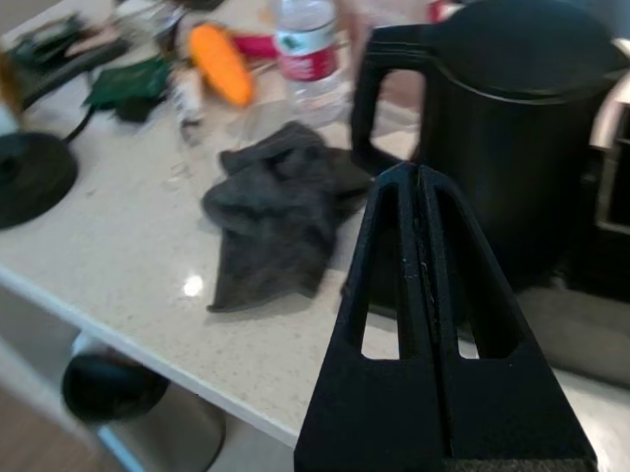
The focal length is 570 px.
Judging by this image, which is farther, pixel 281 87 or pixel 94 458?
pixel 94 458

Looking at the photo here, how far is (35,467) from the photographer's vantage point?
123.4cm

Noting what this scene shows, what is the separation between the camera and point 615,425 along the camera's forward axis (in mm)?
366

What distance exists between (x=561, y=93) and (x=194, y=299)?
0.33 metres

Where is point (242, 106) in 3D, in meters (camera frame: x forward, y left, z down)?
(0.650, 0.082, -0.150)

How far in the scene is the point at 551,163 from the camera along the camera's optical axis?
0.37m

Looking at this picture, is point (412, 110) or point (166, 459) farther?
point (166, 459)

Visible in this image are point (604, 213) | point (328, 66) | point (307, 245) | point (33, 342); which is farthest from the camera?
point (33, 342)

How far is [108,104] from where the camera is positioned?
67.1 cm

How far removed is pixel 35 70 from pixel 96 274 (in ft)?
1.23

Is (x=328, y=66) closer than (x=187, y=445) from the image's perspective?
Yes

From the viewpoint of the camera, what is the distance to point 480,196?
0.41 meters

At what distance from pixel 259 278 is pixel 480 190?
19.4 cm

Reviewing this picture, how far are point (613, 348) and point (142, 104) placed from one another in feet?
1.76

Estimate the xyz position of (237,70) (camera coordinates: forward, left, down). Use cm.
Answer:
(64.3, 8.7, -18.9)

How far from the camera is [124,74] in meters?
0.70

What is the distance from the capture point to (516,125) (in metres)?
0.34

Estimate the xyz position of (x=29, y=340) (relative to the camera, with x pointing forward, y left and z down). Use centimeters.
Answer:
(93.6, 45.0, 16.5)

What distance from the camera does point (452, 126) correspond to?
37.2 cm

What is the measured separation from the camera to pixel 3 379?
1382mm

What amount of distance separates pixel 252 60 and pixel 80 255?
1.033 feet

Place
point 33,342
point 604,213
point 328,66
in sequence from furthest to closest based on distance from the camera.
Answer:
point 33,342, point 328,66, point 604,213

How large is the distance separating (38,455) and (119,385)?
0.42 meters
